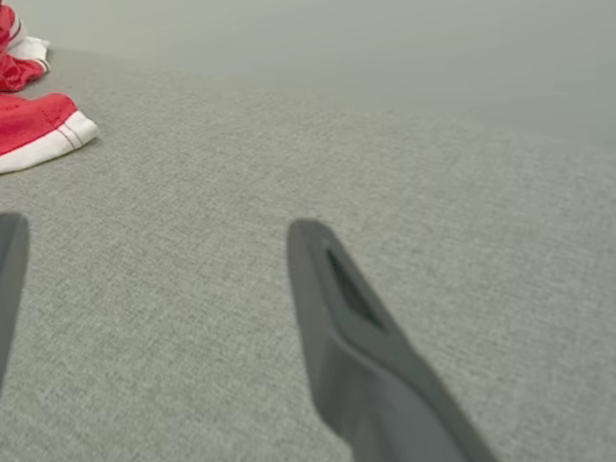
Q: which of the spot at pixel (430, 104) and the spot at pixel (108, 100) does the camera see from farther away
A: spot at pixel (430, 104)
Q: which of the spot at pixel (611, 449) and the spot at pixel (305, 19) does the camera see from farther away
A: spot at pixel (305, 19)
Q: Find the depth of the spot at pixel (305, 35). Give it in inches.
A: 28.2
Q: the spot at pixel (396, 84) further than 20 in from cam
True or false?
A: true
